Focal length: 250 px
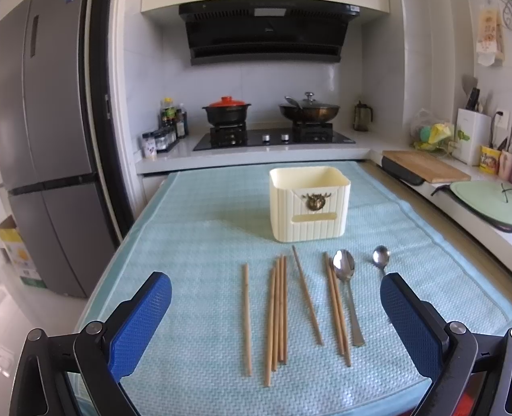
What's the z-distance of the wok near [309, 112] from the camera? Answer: 108 cm
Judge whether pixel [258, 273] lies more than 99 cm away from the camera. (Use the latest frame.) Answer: No
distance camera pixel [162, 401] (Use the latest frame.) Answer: 22 cm
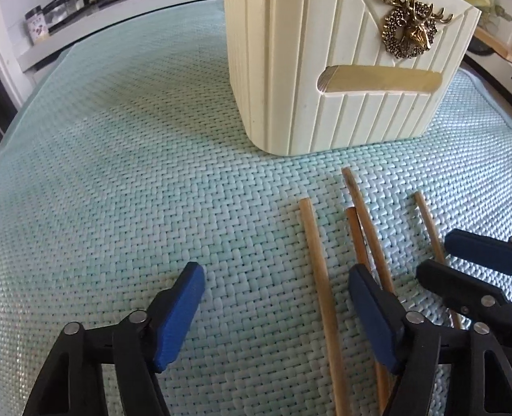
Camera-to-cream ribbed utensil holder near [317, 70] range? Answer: 11 cm
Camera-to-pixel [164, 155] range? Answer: 17 cm
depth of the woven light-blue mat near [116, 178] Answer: 16 cm
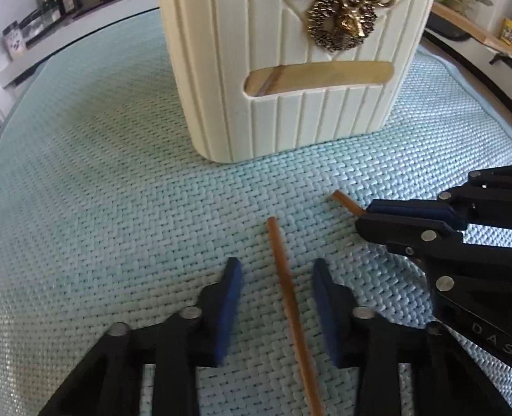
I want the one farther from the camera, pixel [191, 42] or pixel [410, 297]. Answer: Pixel [410, 297]
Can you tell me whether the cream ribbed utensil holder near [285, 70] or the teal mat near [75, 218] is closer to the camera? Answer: The cream ribbed utensil holder
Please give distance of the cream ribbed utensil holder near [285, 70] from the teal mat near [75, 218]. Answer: 17 cm
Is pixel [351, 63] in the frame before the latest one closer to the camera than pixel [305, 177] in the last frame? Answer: Yes
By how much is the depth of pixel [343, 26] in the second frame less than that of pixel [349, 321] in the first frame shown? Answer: 25 cm
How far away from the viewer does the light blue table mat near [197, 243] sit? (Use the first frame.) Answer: 54 cm
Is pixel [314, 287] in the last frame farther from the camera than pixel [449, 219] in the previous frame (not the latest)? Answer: No
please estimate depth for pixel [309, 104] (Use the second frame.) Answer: 12 cm
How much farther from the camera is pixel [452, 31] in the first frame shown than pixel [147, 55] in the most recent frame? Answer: 38 cm
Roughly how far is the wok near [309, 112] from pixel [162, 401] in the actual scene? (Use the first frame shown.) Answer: 116 cm
